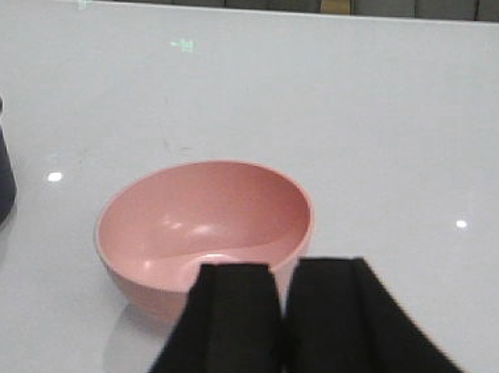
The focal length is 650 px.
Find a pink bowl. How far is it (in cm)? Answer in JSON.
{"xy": [211, 212], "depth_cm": 45.9}
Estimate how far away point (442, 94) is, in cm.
68.6
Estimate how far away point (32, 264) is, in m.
0.461
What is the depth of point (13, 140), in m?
0.620
